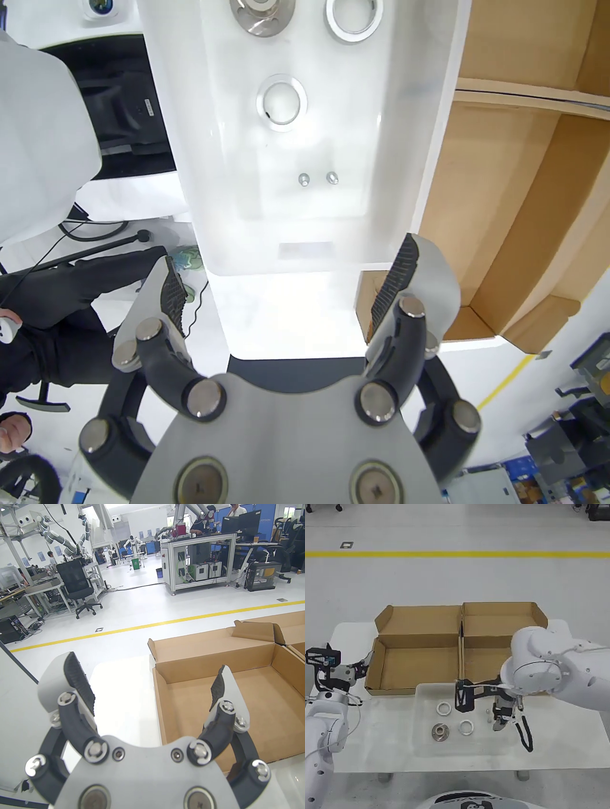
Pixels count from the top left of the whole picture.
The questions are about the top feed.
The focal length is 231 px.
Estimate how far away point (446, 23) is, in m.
0.132
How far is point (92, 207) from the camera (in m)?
0.624
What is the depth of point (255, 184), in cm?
27.5
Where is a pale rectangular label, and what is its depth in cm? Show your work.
Position in the image: (305, 249)
Edge pixels: (278, 251), (333, 250)
Size in pixels = √((333 - 278)² + (251 - 250)²) = 55 px
Real size ≈ 5.9 cm
Distance = focal length × real size / size in pixels = 231 × 5.9 / 55 = 24.8 cm
